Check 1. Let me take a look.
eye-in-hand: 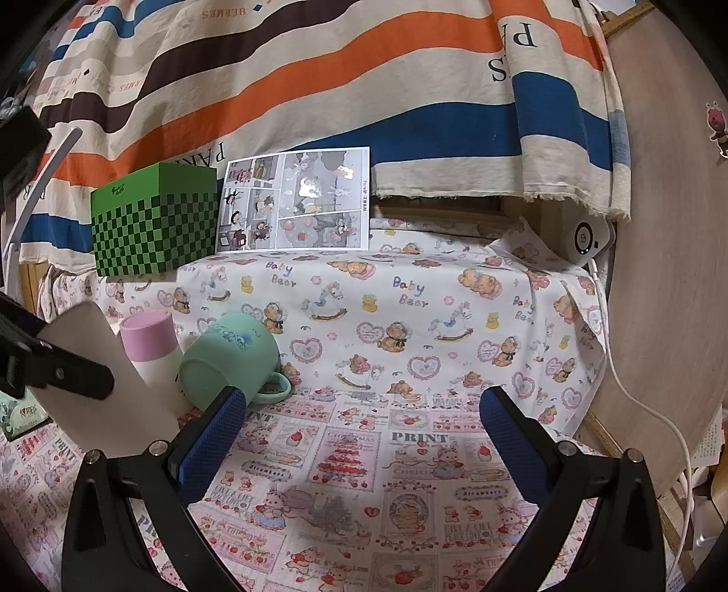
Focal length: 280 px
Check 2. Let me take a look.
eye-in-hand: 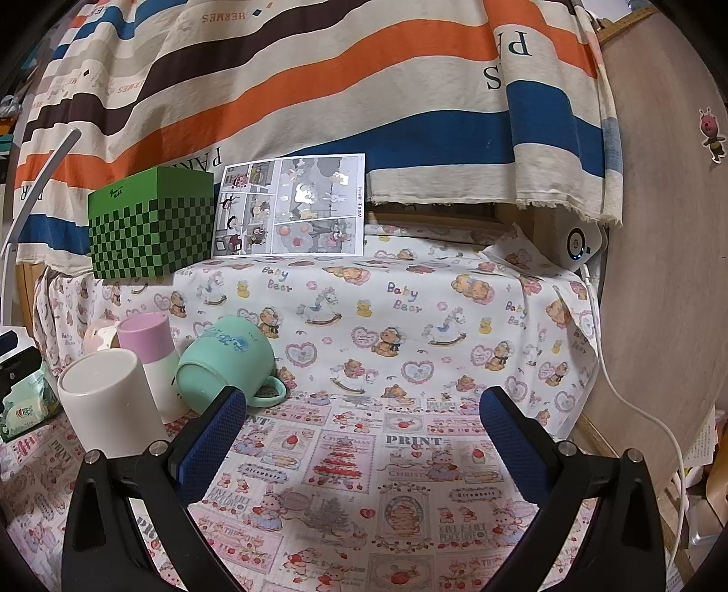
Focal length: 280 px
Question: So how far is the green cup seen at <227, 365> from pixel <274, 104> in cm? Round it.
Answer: Around 38 cm.

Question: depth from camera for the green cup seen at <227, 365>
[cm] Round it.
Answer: 24 cm.

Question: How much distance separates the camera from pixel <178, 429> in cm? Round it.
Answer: Pixel <178, 429> sits about 23 cm away.

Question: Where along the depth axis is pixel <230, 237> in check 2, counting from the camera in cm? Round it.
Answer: It's about 37 cm away.

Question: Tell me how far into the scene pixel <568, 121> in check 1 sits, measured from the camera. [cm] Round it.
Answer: I'd say 16 cm.

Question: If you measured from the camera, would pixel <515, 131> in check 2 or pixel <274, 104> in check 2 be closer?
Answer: Pixel <515, 131> in check 2 is nearer the lens.

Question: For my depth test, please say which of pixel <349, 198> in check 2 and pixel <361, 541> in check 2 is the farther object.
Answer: My answer is pixel <349, 198> in check 2.

